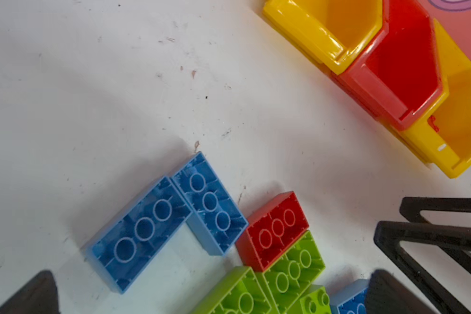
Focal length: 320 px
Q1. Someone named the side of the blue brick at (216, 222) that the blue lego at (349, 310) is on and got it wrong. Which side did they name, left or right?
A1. Left

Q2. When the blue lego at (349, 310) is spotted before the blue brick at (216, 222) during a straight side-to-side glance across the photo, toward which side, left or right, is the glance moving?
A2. Left

